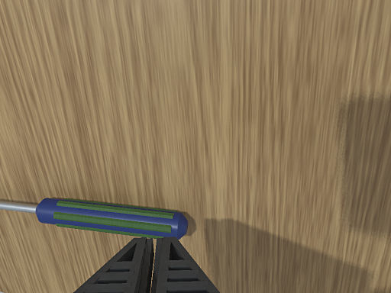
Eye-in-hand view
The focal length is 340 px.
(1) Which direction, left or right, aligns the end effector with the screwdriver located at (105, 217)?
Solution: left
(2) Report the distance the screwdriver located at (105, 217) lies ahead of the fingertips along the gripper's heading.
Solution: about 3.4 cm
